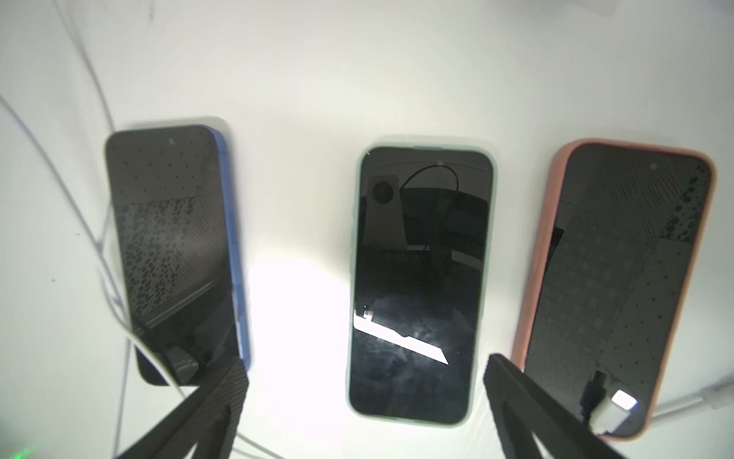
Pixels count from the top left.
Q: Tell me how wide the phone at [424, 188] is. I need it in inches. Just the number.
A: 2.8
